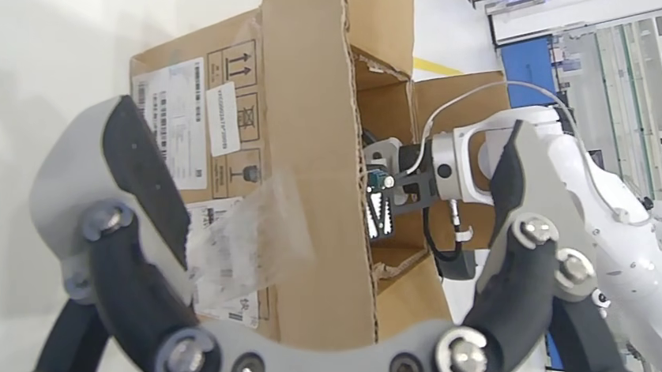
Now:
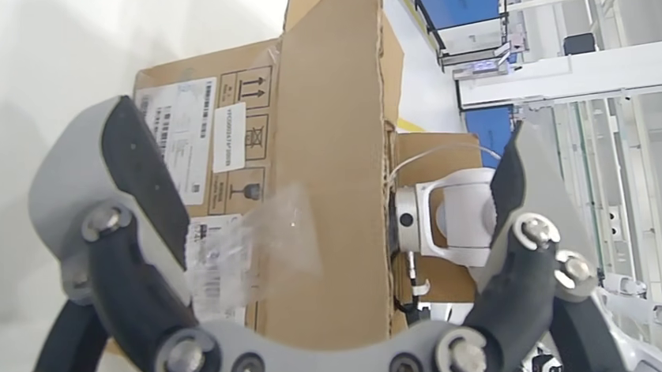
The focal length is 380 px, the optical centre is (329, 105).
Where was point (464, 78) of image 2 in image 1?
[497, 12]
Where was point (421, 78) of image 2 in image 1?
[449, 17]
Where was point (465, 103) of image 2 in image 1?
[500, 38]
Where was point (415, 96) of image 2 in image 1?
[445, 36]
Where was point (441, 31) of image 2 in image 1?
out of view
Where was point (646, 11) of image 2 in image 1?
out of view
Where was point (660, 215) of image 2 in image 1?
out of view
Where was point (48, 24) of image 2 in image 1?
[30, 22]
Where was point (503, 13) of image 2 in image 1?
out of view
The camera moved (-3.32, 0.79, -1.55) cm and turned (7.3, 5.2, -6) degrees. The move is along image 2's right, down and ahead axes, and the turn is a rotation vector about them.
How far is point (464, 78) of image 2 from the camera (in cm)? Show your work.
Same point in image 1: (497, 12)
Lens distortion: small
With the camera's turn undone = (497, 12) rotated by (-7.3, -5.2, 6) degrees = (460, 79)
Disparity in x = 460 - 464 = -4 px, too small to triangulate
Depth ~ 717.7 cm
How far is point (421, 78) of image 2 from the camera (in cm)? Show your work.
Same point in image 1: (449, 17)
Lens distortion: small
With the camera's turn undone = (449, 17) rotated by (-7.3, -5.2, 6) degrees = (416, 79)
Disparity in x = 416 - 421 = -5 px, too small to triangulate
Depth ~ 466.6 cm
